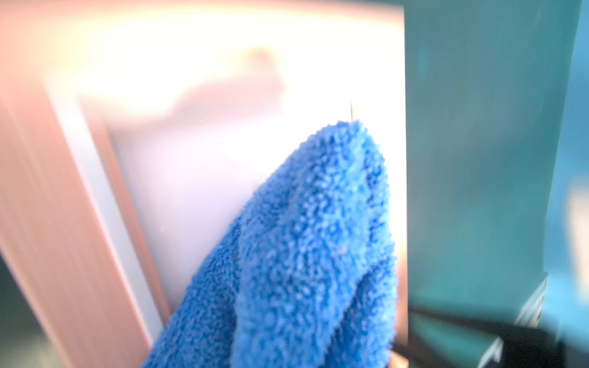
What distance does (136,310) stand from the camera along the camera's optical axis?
0.250 feet

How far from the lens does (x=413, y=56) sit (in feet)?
0.454

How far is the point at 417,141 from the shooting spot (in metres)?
0.154

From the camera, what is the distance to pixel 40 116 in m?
0.057

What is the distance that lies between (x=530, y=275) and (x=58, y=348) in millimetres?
520

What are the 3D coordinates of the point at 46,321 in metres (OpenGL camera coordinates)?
(-0.069, -0.035, -0.063)

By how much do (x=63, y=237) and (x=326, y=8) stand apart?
0.121 meters

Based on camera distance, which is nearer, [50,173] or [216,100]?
[50,173]

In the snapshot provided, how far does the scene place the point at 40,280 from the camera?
0.061 meters

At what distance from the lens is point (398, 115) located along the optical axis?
0.451ft

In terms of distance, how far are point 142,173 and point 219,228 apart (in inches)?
1.26

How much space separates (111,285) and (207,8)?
88 mm

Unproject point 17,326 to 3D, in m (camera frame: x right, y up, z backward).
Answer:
(-0.083, -0.040, -0.068)

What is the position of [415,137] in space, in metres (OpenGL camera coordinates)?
(0.078, 0.028, -0.152)

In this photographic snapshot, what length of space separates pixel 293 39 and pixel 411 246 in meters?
0.150

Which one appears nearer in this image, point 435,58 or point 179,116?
point 179,116

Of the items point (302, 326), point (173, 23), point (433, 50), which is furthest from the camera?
point (433, 50)

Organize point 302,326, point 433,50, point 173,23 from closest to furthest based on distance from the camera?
point 302,326 < point 173,23 < point 433,50

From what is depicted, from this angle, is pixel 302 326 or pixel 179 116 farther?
pixel 179 116

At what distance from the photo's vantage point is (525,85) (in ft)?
0.746

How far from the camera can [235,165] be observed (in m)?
0.092

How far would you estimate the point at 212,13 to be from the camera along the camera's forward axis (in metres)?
0.079

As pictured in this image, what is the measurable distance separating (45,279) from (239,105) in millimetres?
74
